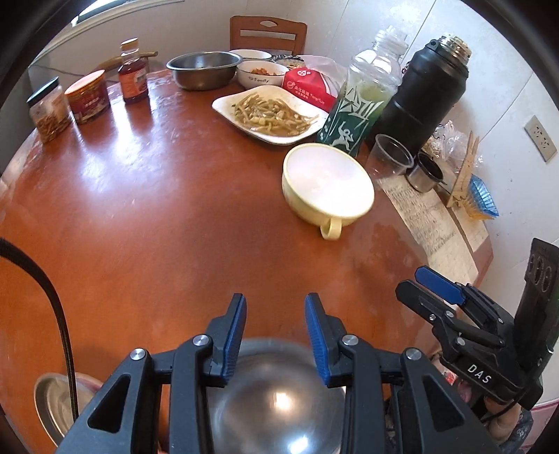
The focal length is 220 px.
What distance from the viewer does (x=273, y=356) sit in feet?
0.508

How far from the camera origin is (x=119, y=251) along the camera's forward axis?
0.632 feet

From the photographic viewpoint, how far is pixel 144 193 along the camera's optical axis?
0.229m

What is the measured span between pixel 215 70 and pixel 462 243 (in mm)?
607

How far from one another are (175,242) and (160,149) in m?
0.162

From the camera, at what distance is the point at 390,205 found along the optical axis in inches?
12.04

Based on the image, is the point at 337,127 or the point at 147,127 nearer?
the point at 337,127

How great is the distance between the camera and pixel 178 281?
19.6 cm

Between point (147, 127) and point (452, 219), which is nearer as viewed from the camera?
point (147, 127)

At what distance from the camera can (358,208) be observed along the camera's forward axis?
0.226 m

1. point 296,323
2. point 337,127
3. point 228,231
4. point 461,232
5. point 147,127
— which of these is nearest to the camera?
point 296,323

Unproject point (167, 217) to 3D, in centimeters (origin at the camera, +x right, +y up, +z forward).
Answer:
(-12.6, 3.1, 22.3)

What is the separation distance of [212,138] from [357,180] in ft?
0.723

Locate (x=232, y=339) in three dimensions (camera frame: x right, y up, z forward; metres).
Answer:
(-0.019, -0.041, 0.084)

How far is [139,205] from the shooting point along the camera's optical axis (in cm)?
22.0

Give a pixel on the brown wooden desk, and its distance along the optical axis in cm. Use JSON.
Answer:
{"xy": [157, 210], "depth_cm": 22.4}

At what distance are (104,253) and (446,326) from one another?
326mm

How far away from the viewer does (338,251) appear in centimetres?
24.9
